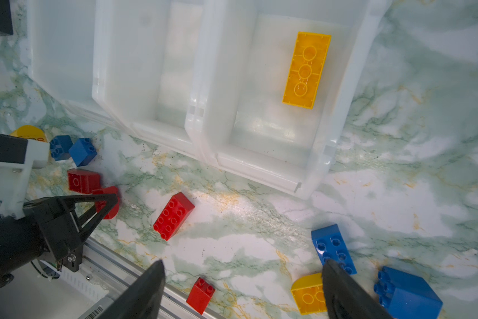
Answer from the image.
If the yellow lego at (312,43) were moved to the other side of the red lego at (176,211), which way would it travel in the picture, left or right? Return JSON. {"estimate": "left"}
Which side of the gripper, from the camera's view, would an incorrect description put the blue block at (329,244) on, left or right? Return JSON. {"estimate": "left"}
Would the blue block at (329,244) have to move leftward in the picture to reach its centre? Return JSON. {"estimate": "yes"}
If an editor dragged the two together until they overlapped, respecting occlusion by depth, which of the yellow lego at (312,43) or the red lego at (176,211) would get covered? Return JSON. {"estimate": "the red lego"}
